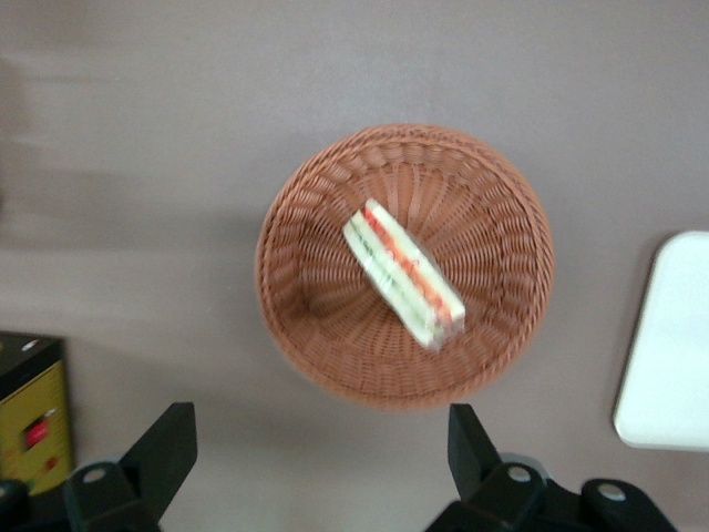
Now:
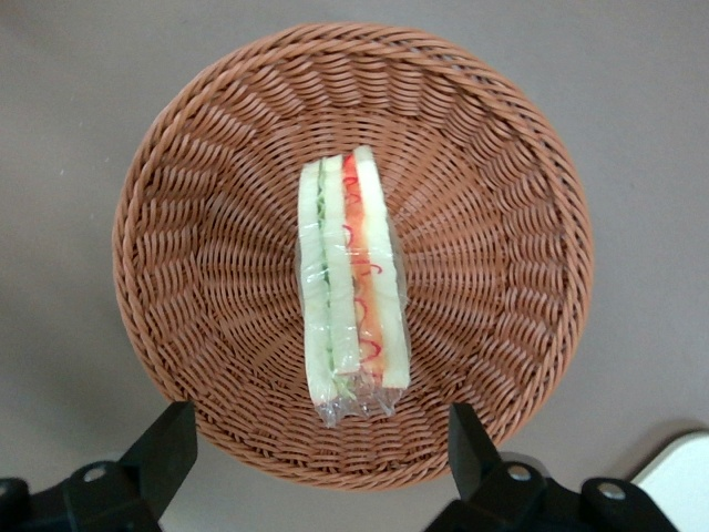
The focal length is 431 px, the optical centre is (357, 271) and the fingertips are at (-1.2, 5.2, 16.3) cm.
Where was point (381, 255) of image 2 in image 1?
[414, 253]
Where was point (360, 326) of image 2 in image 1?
[425, 295]
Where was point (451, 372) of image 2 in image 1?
[493, 291]
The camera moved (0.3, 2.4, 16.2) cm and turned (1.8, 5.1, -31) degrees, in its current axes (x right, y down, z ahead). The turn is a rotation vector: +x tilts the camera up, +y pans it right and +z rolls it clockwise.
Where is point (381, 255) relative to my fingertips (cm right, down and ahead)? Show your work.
Match in image 1: (414, 253)
Lens distortion: small
Corrected for the turn = (414, 253) rotated by (-1.8, -5.1, 31) degrees = (375, 288)
Shift in y = 288 − 255 = 33 px
Pixels from centre = 288 − 271 = 17 px
Depth = (focal length × move down − pixels from centre × move ahead) ÷ shift = (431 × 2.4 − 17 × 16.2) ÷ 33 = (1034.4 − 275.4) ÷ 33 = 759 ÷ 33 = 23.0 cm
Right of the camera = (x − centre x) × depth ÷ focal length = (381 − 357) × 23.0 ÷ 431 = 1.3 cm
Down from the camera = (y − centre y) × depth ÷ focal length = (255 − 271) × 23.0 ÷ 431 = -0.9 cm
From the fingertips = (right, down, depth) − fingertips = (1.3, -0.9, 23.0) − (-1.2, 5.2, 16.3) = (2.5, -6.1, 6.7) cm
Between the fingers? no
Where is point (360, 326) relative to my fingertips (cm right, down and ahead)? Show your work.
Match in image 1: (425, 295)
Lens distortion: small
Corrected for the turn = (425, 295) rotated by (-1.8, -5.1, 31) degrees = (363, 329)
Shift in x = 363 − 360 = 3 px, too small to triangulate
Depth by eye ≈ 20.4 cm
Right of the camera = (x − centre x) × depth ÷ focal length = (360 − 357) × 20.4 ÷ 431 = 0.1 cm
Down from the camera = (y − centre y) × depth ÷ focal length = (326 − 271) × 20.4 ÷ 431 = 2.6 cm
From the fingertips = (right, down, depth) − fingertips = (0.1, 2.6, 20.4) − (-1.2, 5.2, 16.3) = (1.3, -2.6, 4.1) cm
Between the fingers? no
